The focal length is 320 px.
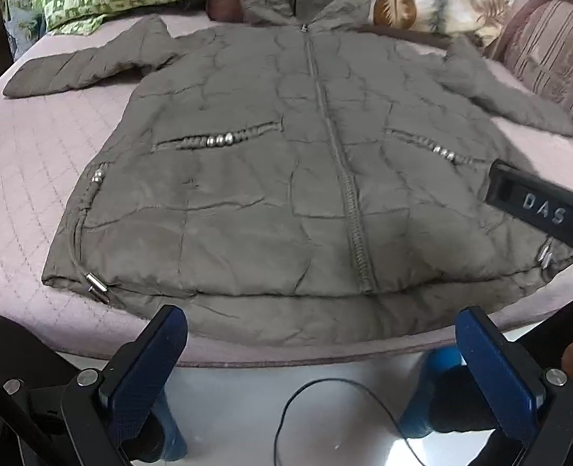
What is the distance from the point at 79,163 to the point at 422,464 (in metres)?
0.762

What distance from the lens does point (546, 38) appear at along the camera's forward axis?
0.536 m

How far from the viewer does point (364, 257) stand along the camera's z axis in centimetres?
23.6

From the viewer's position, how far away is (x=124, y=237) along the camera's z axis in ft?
0.745

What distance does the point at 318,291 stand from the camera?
227 mm

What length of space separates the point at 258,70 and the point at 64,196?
12.17 inches

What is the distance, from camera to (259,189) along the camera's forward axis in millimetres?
265

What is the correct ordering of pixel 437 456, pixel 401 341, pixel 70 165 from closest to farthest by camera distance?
pixel 401 341, pixel 70 165, pixel 437 456

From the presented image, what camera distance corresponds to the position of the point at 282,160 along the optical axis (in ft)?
0.946

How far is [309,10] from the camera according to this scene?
58.0 cm

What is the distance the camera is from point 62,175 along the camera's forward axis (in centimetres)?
30.1

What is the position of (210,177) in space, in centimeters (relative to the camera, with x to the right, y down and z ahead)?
(-6.7, -4.7, 27.2)

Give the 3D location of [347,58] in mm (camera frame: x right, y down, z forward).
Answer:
(101, -305, 492)

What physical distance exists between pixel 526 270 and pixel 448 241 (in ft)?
0.345

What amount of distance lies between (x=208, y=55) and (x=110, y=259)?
0.372 metres

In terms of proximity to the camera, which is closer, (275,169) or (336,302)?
(336,302)

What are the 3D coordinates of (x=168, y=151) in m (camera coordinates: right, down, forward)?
(-0.116, -0.077, 0.289)

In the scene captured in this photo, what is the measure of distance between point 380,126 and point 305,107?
9.2 cm

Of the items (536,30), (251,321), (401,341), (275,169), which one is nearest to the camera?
(251,321)

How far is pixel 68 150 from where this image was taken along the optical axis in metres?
0.327

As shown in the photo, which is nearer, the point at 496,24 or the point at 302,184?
the point at 302,184

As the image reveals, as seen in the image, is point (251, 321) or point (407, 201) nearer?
point (251, 321)

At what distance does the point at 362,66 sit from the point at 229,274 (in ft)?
1.419
